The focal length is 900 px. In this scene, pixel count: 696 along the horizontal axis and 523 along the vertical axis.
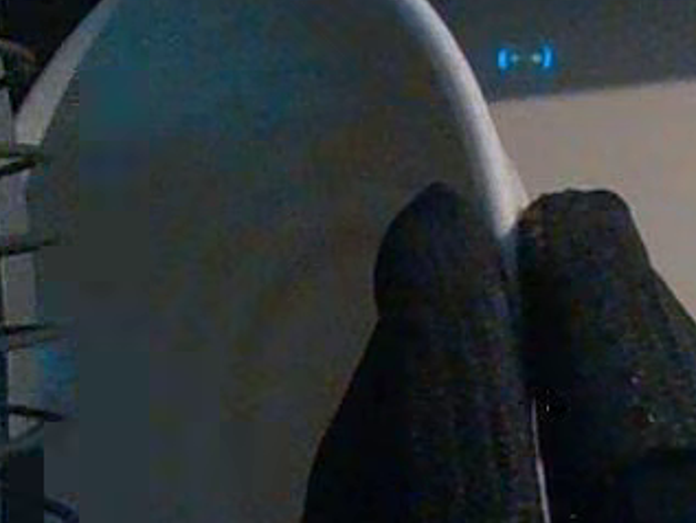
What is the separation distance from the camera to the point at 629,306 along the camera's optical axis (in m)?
0.07

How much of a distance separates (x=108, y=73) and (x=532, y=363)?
117 mm

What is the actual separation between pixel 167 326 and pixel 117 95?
45 mm

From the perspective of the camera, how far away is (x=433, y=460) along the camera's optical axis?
2.53 inches

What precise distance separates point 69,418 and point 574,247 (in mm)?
124

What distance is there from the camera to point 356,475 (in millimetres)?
67

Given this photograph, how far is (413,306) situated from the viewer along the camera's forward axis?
75mm

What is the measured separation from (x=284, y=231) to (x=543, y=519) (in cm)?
10.6

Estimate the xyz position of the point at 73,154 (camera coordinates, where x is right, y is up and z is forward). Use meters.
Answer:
(-0.052, 0.021, 0.175)

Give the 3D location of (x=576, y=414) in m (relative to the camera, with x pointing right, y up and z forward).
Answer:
(0.018, -0.012, 0.068)

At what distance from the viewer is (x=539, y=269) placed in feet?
0.27

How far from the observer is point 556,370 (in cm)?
7.3

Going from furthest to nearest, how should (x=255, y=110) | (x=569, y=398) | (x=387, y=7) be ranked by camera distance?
1. (x=255, y=110)
2. (x=387, y=7)
3. (x=569, y=398)

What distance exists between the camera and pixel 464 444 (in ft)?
0.21

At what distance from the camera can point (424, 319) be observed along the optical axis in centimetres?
7.4

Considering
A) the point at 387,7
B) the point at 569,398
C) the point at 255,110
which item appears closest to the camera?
the point at 569,398

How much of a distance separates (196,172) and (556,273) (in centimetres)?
10.6

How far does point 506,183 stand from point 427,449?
38 mm

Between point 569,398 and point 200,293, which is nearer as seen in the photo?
point 569,398

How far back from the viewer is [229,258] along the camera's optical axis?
17.4 centimetres

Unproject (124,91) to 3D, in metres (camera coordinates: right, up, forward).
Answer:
(-0.042, 0.032, 0.169)

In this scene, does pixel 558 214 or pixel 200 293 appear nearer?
pixel 558 214
